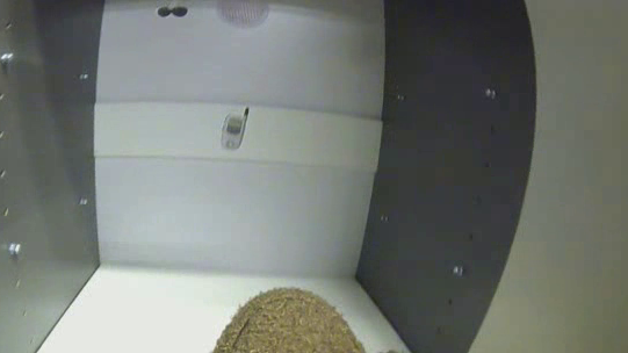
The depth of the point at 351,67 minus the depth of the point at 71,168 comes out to 11.8 cm.
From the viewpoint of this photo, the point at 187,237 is 44.5 cm away.
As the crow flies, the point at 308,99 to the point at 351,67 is 7.3 cm.
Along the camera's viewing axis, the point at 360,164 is 47.3 cm out.
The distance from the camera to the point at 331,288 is 44.8 cm.
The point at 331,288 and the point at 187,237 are 19.3 cm apart.
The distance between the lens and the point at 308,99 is 45.0 cm.
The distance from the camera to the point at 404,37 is 39.9 cm.
